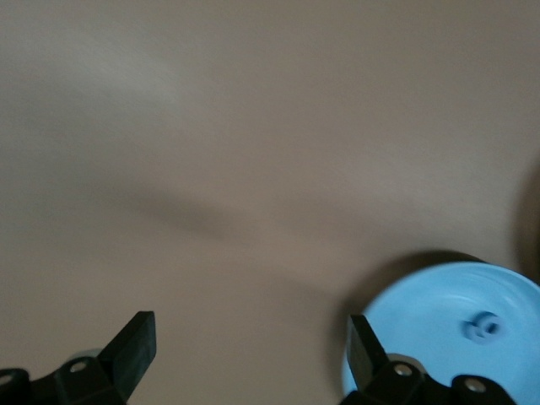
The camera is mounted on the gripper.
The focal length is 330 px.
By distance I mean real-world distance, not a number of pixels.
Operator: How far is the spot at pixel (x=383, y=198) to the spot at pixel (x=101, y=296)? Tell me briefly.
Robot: ~0.268 meters
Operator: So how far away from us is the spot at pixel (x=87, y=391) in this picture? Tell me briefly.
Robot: About 0.096 meters.
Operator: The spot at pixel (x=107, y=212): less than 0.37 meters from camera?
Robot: yes
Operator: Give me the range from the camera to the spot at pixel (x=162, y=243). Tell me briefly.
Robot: I'd say 0.290 meters.
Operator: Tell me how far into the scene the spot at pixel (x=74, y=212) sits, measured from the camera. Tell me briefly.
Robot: That's 0.285 meters.
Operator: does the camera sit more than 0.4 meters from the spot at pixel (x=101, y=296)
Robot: no
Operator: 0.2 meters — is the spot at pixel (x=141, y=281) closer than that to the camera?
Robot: no
